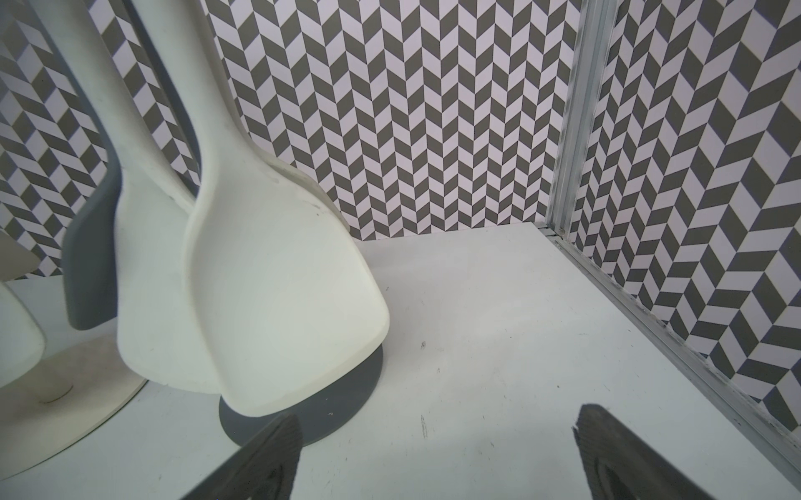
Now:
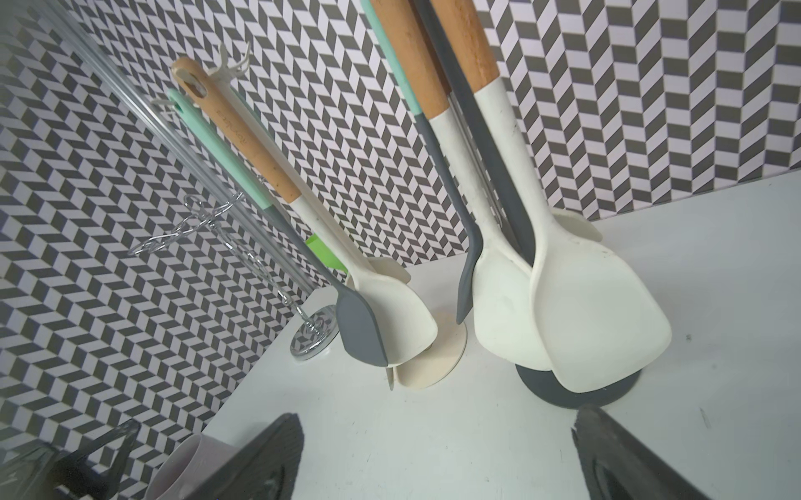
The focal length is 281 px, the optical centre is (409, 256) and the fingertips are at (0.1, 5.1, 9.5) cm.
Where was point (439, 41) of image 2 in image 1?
out of view
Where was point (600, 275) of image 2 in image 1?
[305, 232]
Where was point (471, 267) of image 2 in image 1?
[107, 213]
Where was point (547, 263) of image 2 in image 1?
[220, 195]
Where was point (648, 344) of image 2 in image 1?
[361, 337]
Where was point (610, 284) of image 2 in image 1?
[318, 247]
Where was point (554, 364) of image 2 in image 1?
[223, 374]
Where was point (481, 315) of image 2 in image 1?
[131, 310]
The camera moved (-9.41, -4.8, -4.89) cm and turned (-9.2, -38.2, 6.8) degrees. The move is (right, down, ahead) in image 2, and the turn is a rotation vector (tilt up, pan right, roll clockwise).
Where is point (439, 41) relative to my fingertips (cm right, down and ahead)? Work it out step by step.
Match in image 1: out of view, so can't triangulate
Depth by eye: about 16.3 cm
Right of the camera: about 1.8 cm
Down from the camera: about -11.7 cm
Offset = (right, down, depth) - fingertips = (1.8, -11.7, 16.3) - (0.1, 5.1, 9.5) = (1.7, -16.8, 6.8) cm
Between the fingers? no
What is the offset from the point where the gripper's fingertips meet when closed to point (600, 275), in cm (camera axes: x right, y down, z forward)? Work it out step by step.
Match in image 1: (305, 232)
Lens distortion: small
Corrected for the turn = (305, 232) rotated by (9.2, 38.2, -6.8) degrees = (494, 186)
Disparity in x = 494 - 600 = -106 px
Pixels from centre = 494 - 409 = 85 px
Depth = (focal length * move right - pixels from centre * move ahead) / disparity = (281 * (-9.41) - 85 * (-4.89)) / (-106) = (-2644.21 - (-415.65)) / (-106) = -2228.56 / (-106) = 21.0 cm
Right of the camera: about 14.3 cm
Down from the camera: about 1.2 cm
Offset = (right, down, depth) - fingertips = (14.3, 1.2, 21.0) - (0.1, 5.1, 9.5) = (14.2, -3.9, 11.5) cm
Between the fingers? no
